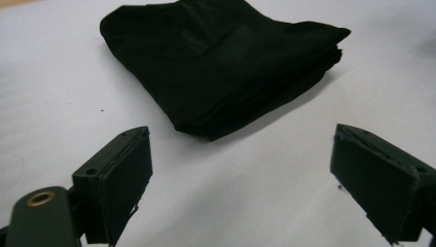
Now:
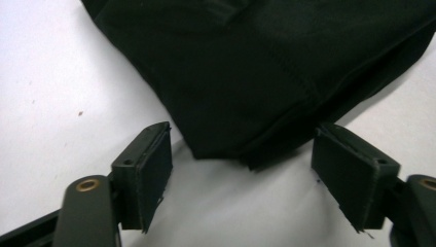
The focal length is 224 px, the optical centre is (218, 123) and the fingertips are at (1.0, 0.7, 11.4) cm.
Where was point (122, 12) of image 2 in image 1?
[134, 47]
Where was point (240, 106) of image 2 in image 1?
[200, 97]
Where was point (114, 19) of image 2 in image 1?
[128, 51]
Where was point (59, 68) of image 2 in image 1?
[87, 83]
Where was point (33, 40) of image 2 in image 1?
[70, 65]
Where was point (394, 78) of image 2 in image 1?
[307, 90]
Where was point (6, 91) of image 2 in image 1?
[52, 96]
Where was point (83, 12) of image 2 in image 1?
[105, 47]
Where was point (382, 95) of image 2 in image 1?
[304, 101]
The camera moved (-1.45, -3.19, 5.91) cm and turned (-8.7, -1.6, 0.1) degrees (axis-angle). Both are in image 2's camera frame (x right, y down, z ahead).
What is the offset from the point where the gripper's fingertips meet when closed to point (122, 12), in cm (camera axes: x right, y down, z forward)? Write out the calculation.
Same point in image 1: (134, 47)
Lens distortion: small
With the camera's turn undone = (134, 47) rotated by (8.7, 1.6, -0.1) degrees = (136, 8)
Parallax in x = 136 - 122 = 14 px
Pixels from centre = 136 - 218 = -82 px
Depth = (focal length × move right - pixels from centre × move ahead) / parallax = (224 × (-1.45) - (-82) × 5.91) / 14 = (-324.8 - (-484.62)) / 14 = 159.82 / 14 = 11.4 cm
Right of the camera = (x - centre x) × depth / focal length = (122 - 218) × 11.4 / 224 = -4.9 cm
Down from the camera = (y - centre y) × depth / focal length = (12 - 123) × 11.4 / 224 = -5.6 cm
Offset = (right, down, depth) - fingertips = (-4.9, -5.6, 11.4) - (1.0, 0.7, 11.4) = (-5.9, -6.3, 0.0) cm
Between the fingers? no
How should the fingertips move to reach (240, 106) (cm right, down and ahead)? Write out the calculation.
Same point in image 1: (200, 97)
Lens distortion: small
With the camera's turn undone = (200, 97) rotated by (8.7, 1.6, -0.1) degrees = (206, 62)
Parallax in y = 62 - 106 = -44 px
Pixels from centre = 62 - 123 = -61 px
Depth = (focal length × move down - pixels from centre × move ahead) / parallax = (224 × (-3.19) - (-61) × 5.91) / (-44) = (-714.56 - (-360.51)) / (-44) = -354.05 / (-44) = 8.0 cm
Right of the camera = (x - centre x) × depth / focal length = (240 - 218) × 8.0 / 224 = 0.8 cm
Down from the camera = (y - centre y) × depth / focal length = (106 - 123) × 8.0 / 224 = -0.6 cm
Offset = (right, down, depth) - fingertips = (0.8, -0.6, 8.0) - (1.0, 0.7, 11.4) = (-0.2, -1.3, -3.4) cm
Between the fingers? no
